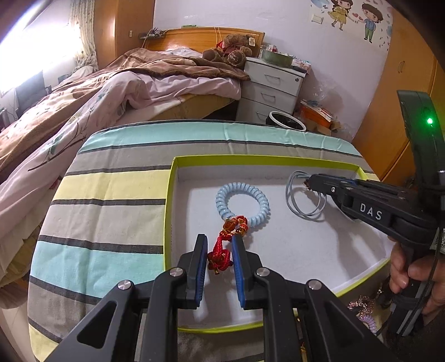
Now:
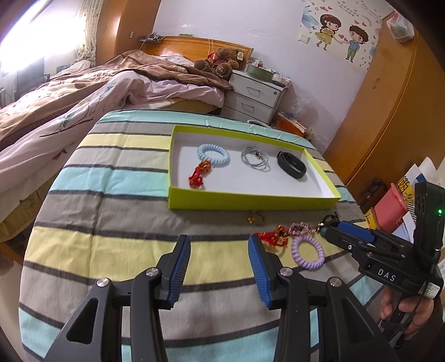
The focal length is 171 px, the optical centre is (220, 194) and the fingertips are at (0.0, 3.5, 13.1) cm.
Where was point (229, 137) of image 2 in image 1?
[264, 165]
